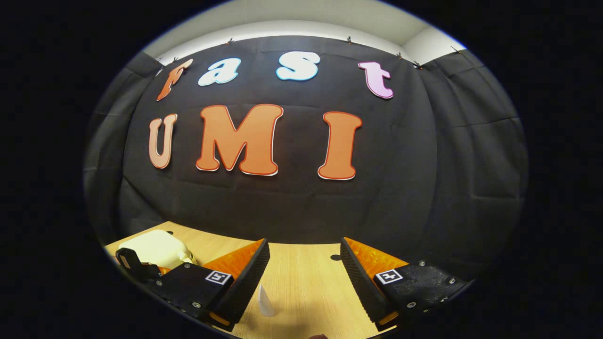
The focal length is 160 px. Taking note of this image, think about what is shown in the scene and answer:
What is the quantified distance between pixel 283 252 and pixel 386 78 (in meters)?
1.060

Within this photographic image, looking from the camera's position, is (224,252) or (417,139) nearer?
(224,252)

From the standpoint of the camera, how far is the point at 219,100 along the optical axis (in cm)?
51.2

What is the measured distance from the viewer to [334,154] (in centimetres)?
56.1

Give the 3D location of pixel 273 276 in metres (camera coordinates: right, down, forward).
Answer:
(-0.096, 0.395, 0.394)

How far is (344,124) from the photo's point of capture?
0.554 m

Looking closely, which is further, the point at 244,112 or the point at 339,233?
the point at 339,233

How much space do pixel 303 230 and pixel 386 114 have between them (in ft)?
2.260

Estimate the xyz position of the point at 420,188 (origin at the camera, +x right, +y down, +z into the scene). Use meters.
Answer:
(0.601, 0.085, 0.592)

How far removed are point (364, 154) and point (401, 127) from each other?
0.868 feet

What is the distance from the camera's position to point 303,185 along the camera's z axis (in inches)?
22.30

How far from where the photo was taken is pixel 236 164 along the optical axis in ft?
1.766

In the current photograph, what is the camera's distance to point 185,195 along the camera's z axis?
545mm

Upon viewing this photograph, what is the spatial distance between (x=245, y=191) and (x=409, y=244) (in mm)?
962

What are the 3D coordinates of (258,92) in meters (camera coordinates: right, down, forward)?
(-0.179, -0.377, 0.521)

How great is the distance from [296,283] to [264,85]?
0.844m

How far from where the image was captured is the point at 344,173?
57.1 cm

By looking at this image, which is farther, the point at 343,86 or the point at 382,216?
the point at 382,216

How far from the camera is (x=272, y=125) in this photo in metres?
0.532

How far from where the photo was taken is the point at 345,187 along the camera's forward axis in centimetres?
58.2

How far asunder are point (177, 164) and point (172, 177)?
0.088 metres
